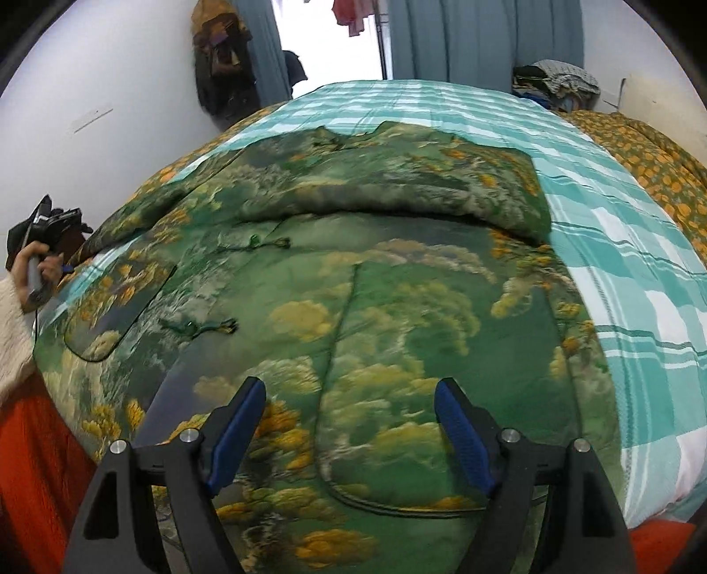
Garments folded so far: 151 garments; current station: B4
Q1. how far between the green landscape-print jacket seen at (353, 309) and the spot at (465, 421)
A rough figure will do.
A1. 9 centimeters

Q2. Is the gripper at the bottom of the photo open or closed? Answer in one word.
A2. Open

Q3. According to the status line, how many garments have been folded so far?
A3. 151 garments

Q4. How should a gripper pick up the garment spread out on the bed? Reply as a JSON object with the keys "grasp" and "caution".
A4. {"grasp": "pinch a fold of the fabric near an edge", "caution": "lift slowly and avoid pulling on the fastenings"}

Q5. Please report the distance between the lens and the green landscape-print jacket seen at (353, 309). A rough figure will do.
A5. 15 centimeters

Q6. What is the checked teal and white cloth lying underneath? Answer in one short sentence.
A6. The checked cloth is under a green patterned garment.

